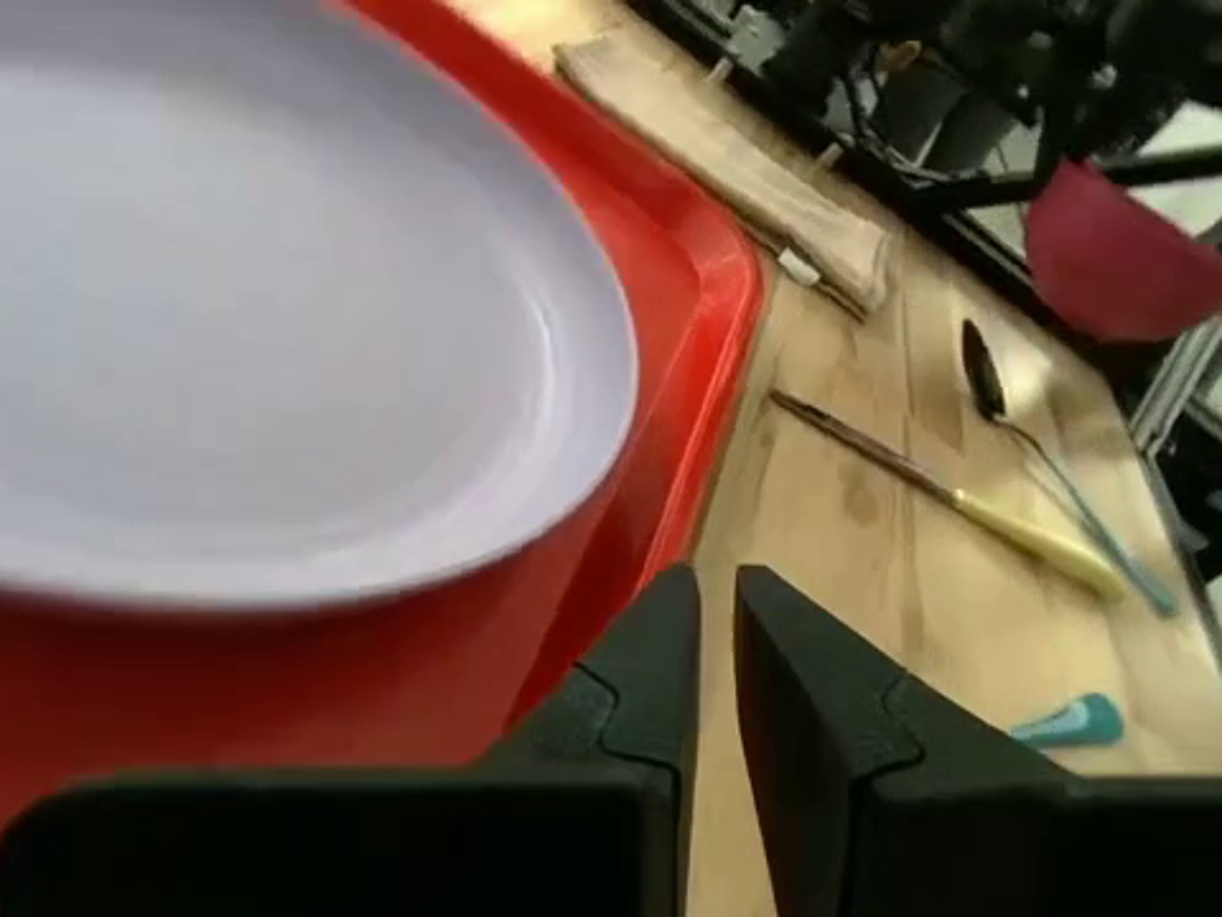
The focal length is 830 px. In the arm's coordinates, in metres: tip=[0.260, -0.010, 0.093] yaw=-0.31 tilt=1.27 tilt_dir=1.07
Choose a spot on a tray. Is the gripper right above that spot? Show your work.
Tray: pixel (1, 701)
Going straight down, the gripper lands at: (440, 889)
Gap right in the picture ≈ -0.087 m
Gap up in the picture ≈ 0.014 m
Picture right, in the arm's axes = (cos(yaw), sin(yaw)) = (cos(-0.31), sin(-0.31)) = (0.952, -0.305)
Picture up, in the arm's axes = (-sin(yaw), cos(yaw)) = (0.305, 0.952)
Move = gap right * picture right + gap up * picture up = -0.087 * (0.952, -0.305) + 0.014 * (0.305, 0.952) = (-0.079, 0.040) m
New position = tip + move = (0.260, -0.010) + (-0.079, 0.040) = (0.181, 0.030) m
Distance to move = sqrt((-0.079)^2 + 0.040^2) = 0.089 m
Lined up (within 0.02 m)? 0.089 >= 0.02, so no
